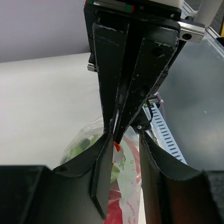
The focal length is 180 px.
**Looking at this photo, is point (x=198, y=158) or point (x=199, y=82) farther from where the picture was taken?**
point (x=199, y=82)

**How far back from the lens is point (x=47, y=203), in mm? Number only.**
38

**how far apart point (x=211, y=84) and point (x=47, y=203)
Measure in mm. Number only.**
700

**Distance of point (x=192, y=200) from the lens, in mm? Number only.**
37

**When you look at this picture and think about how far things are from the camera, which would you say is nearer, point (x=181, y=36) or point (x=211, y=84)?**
point (x=181, y=36)

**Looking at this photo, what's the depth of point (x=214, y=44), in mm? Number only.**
768

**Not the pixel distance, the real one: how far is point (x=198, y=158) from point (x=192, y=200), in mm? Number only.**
484

